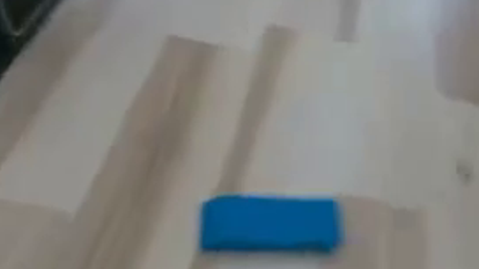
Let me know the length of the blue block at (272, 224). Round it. approximately 5 centimetres
